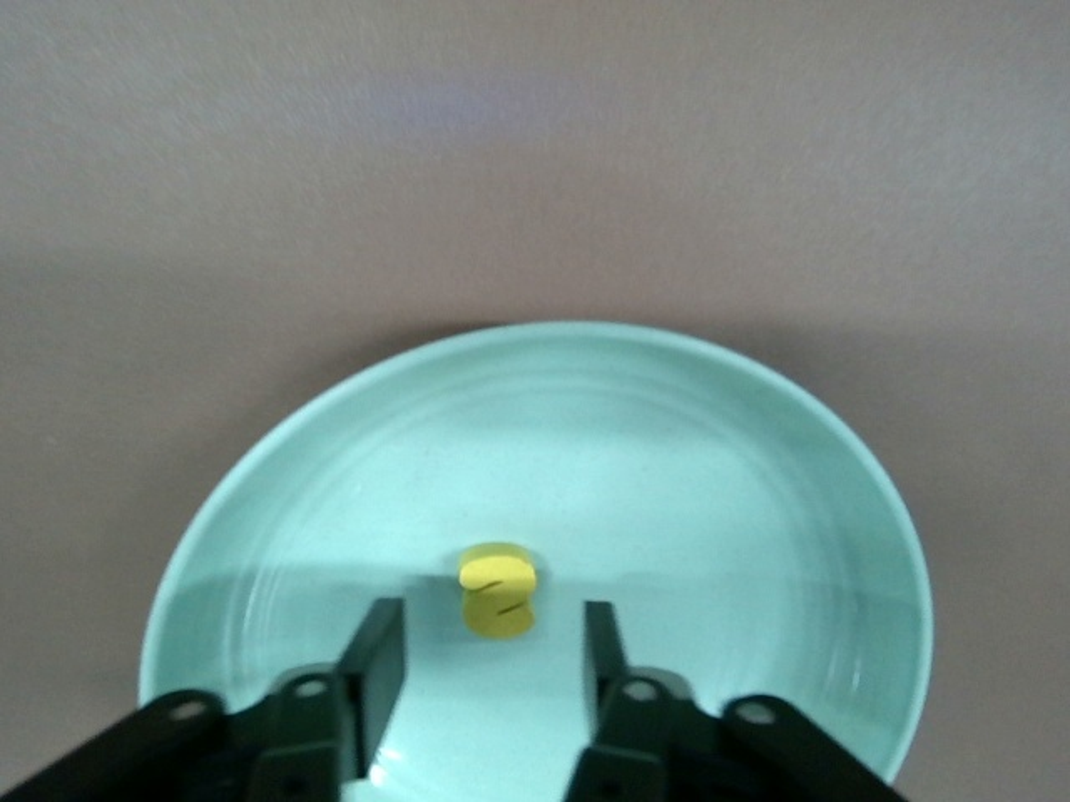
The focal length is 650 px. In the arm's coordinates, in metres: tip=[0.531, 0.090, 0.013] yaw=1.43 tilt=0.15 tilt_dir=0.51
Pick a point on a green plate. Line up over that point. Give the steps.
Green plate: pixel (674, 485)
Going straight down, the gripper lands at: (495, 626)
Offset right in the picture ~ 0.047 m
Offset up in the picture ~ 0.037 m
Picture right, in the arm's axes = (cos(yaw), sin(yaw)) = (cos(1.43), sin(1.43)) = (0.140, 0.990)
Picture up, in the arm's axes = (-sin(yaw), cos(yaw)) = (-0.990, 0.140)
Move = offset right * picture right + offset up * picture up = 0.047 * (0.140, 0.990) + 0.037 * (-0.990, 0.140) = (-0.030, 0.052) m
Target = tip + move = (0.531, 0.090) + (-0.030, 0.052) = (0.501, 0.142) m
Distance to move = sqrt((-0.030)**2 + 0.052**2) = 0.060 m
Already lined up (within 0.02 m)? 0.060 >= 0.02, so no
